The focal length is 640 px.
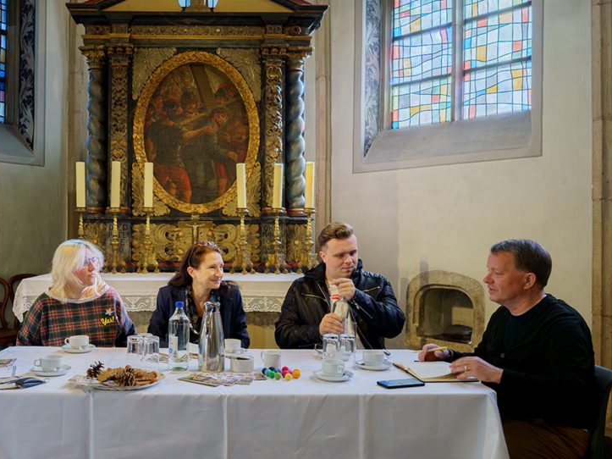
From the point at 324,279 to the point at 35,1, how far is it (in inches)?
221

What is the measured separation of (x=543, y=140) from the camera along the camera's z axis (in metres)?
6.02

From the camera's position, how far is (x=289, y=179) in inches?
261

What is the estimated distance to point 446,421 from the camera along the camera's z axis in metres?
2.48

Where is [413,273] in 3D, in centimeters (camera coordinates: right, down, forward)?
(117, 48, 705)

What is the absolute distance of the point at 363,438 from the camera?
244cm

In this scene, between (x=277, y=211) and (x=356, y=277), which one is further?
(x=277, y=211)

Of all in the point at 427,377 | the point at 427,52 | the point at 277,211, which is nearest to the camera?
the point at 427,377

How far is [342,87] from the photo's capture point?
7.72m

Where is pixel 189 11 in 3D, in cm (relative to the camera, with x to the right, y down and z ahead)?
(-118, -221, 648)

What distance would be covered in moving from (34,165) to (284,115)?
294 centimetres

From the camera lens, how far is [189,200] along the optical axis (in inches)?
258

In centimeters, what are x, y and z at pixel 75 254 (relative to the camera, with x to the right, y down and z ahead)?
(-127, 14, 351)

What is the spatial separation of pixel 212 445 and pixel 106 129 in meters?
4.88

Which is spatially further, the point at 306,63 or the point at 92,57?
the point at 306,63

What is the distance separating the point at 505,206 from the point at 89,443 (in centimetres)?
487

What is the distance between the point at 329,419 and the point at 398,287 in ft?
15.9

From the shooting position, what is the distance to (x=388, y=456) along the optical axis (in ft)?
8.06

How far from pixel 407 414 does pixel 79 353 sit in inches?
65.2

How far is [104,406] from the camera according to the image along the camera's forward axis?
2420mm

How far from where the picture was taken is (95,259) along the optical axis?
11.8ft

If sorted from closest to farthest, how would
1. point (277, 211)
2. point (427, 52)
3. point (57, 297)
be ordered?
point (57, 297) < point (277, 211) < point (427, 52)

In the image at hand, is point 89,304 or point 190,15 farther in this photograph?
point 190,15
